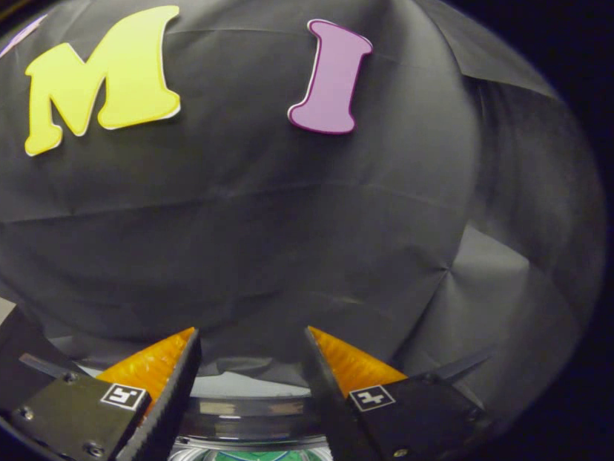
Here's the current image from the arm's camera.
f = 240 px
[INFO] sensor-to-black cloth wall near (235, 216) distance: 44.3 cm.
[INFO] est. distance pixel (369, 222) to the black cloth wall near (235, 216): 28.4 cm.
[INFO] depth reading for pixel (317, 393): 9.2 cm.
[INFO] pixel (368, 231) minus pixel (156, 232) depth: 11.5 cm.
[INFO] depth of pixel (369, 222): 51.5 cm.
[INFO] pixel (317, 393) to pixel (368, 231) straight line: 46.1 cm.
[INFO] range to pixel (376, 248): 54.9 cm.
